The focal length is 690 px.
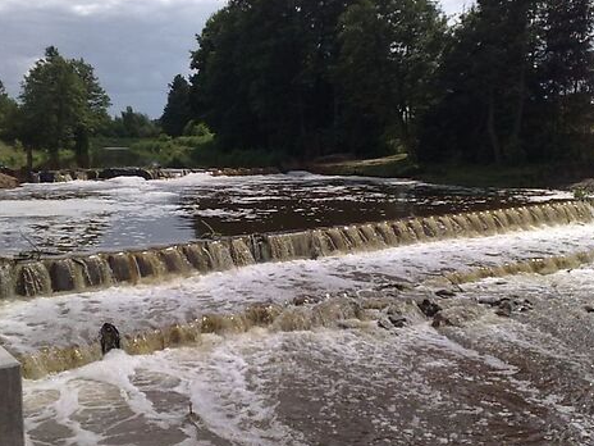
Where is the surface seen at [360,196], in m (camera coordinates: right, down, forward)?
(2.05, -0.85, 22.65)

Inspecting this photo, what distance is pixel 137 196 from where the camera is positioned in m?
23.5

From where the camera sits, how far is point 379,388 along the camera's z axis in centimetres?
737

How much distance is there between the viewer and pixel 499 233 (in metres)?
16.6

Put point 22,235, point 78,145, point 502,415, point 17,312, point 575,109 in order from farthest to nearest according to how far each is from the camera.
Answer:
point 78,145
point 575,109
point 22,235
point 17,312
point 502,415

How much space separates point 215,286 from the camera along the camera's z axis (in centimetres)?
1132

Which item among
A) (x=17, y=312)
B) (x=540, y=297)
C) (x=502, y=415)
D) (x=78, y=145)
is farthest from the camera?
(x=78, y=145)

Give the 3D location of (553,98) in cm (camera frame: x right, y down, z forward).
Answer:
(1038, -505, 2871)

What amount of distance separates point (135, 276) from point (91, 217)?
685 centimetres

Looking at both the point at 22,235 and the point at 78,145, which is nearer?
the point at 22,235

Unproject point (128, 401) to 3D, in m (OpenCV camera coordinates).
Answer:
(-1.69, 1.80, 6.90)

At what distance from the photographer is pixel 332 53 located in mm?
40518

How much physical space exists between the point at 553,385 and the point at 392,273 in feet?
16.9

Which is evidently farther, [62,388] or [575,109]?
[575,109]

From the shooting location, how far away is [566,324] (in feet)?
32.5

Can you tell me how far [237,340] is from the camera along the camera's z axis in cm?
898

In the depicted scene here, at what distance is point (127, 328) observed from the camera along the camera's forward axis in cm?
892

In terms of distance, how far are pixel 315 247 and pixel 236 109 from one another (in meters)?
33.9

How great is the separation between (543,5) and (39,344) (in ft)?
83.6

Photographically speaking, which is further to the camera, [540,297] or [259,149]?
[259,149]

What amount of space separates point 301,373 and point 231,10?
42.8 metres

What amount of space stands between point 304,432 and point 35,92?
36.5 m

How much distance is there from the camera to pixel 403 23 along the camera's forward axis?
1272 inches
